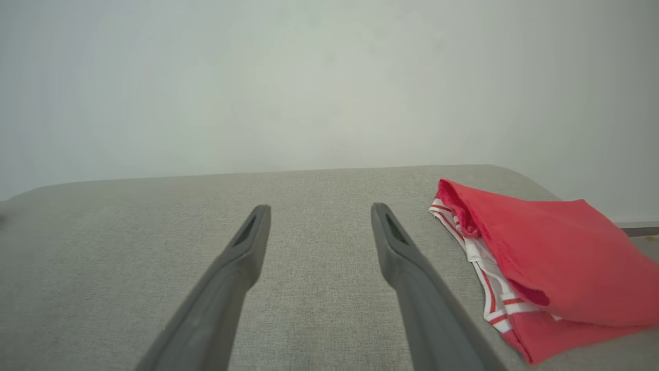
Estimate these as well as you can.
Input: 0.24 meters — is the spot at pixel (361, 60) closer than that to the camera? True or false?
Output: false
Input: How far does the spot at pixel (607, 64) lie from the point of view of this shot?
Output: Its depth is about 0.513 meters.
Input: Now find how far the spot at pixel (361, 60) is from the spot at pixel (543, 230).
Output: roughly 0.469 meters
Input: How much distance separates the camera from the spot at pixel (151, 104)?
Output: Maybe 0.597 meters.
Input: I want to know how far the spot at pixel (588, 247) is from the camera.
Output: Around 0.219 meters.
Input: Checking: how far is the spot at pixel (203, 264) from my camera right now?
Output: I'd say 0.267 meters.
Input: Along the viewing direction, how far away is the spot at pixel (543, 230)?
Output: It's 0.239 meters away.
